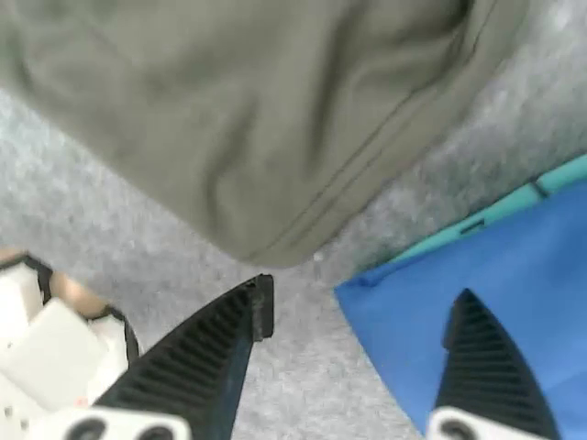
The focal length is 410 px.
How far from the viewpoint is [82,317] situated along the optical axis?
0.25m

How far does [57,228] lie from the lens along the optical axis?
0.725ft

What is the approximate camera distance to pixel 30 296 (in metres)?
0.23

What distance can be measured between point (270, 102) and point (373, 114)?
0.149ft

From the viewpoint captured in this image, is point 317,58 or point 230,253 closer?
point 317,58

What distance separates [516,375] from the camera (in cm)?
8.7

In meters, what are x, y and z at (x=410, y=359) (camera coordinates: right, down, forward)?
(0.050, 0.064, 0.191)

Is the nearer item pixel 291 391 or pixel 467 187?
pixel 467 187

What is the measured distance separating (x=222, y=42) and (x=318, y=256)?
110 millimetres

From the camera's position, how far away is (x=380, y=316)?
0.610ft

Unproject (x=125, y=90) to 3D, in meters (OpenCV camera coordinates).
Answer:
(-0.079, -0.058, 0.184)

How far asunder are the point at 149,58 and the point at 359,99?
0.09 metres

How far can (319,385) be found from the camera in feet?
0.85

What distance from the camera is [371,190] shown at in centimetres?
19.6

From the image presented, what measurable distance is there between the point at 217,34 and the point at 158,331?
6.70 inches

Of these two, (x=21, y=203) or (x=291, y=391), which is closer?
(x=21, y=203)

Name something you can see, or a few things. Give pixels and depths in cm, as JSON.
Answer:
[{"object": "olive shirt", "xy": [228, 110], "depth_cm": 18.4}, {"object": "blue shirt", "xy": [515, 303], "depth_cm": 16.8}]

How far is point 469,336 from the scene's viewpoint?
101mm
